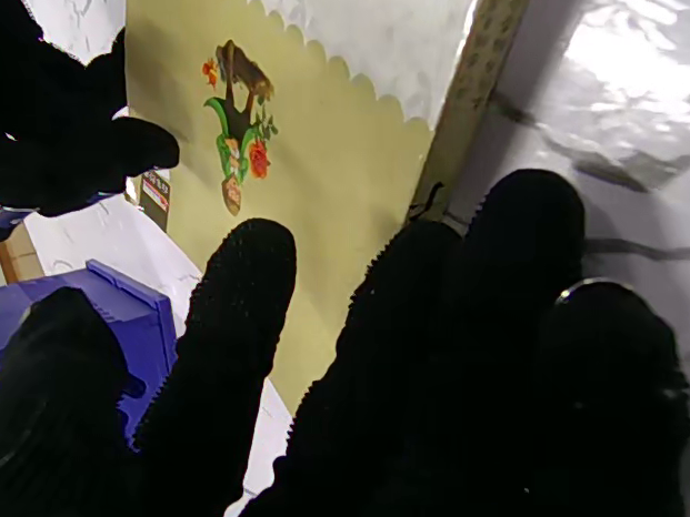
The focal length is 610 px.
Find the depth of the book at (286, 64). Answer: 14.4 cm.
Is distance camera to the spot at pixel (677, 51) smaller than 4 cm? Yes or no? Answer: No.
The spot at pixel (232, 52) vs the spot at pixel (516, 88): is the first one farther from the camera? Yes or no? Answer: Yes.
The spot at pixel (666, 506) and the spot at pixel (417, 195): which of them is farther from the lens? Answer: The spot at pixel (417, 195).
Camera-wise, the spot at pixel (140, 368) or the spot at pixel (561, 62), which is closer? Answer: The spot at pixel (561, 62).
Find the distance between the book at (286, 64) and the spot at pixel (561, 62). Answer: 6.5 cm.
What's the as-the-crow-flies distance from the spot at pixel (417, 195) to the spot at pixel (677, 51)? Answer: 4.7 cm.
